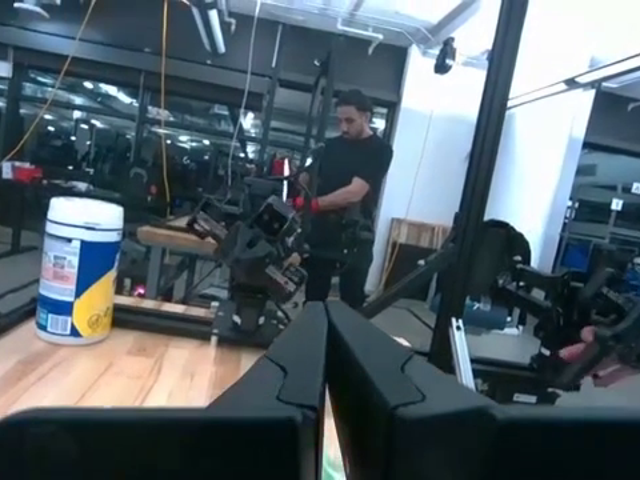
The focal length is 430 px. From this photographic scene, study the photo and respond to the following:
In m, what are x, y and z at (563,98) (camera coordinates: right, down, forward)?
(2.395, -1.404, 4.440)

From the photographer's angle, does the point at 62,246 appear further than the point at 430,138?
No

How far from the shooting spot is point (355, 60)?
4.915m

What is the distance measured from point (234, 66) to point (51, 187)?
7.284 feet

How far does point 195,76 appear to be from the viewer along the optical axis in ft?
14.785

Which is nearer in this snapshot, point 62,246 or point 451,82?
point 62,246

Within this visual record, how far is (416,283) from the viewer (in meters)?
0.781

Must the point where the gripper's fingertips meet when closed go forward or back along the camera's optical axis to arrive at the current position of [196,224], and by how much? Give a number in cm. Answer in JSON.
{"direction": "forward", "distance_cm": 48.6}

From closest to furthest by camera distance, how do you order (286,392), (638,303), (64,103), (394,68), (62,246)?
(286,392) → (62,246) → (638,303) → (64,103) → (394,68)

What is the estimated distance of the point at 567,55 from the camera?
12.341ft

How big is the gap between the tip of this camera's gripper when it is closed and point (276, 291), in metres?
0.512

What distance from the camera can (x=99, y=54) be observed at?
14.220 ft

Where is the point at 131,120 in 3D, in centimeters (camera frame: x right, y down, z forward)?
(-200.0, -126.3, 443.1)

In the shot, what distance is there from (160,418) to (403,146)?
5045 mm

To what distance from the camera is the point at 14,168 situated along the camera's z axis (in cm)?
372.2

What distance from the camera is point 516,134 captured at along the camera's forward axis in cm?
454.7

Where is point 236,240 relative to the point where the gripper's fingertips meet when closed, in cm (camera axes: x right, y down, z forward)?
(-11.5, -1.9, 46.9)

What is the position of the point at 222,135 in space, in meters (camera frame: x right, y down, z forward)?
(-1.064, -1.128, 4.602)

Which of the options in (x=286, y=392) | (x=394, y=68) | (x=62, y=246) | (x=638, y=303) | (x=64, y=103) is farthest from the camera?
(x=394, y=68)

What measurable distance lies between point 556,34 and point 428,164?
163.3cm

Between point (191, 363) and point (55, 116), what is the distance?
472.7 centimetres

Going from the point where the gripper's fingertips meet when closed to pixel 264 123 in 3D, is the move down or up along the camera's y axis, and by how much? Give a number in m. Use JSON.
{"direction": "up", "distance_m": 1.281}

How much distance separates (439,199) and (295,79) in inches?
81.90

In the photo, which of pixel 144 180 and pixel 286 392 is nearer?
pixel 286 392

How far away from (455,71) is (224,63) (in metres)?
2.466

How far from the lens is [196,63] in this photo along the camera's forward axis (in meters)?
4.496

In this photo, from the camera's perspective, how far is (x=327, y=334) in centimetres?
8.6
